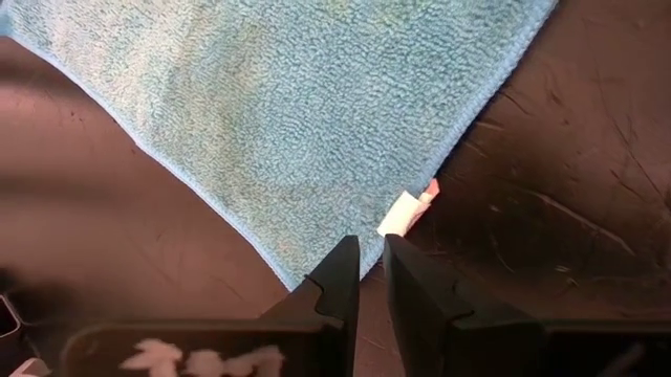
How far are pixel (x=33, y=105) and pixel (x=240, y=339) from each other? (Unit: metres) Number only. 0.305
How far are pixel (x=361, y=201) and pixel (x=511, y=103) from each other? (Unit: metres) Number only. 0.061
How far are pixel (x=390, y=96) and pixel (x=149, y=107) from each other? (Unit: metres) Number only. 0.132
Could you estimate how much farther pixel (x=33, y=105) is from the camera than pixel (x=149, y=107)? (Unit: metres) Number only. 0.064
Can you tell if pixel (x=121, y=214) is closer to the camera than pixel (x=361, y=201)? No.
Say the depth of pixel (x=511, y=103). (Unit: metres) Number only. 0.106
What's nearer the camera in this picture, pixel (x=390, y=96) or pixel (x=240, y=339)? pixel (x=240, y=339)
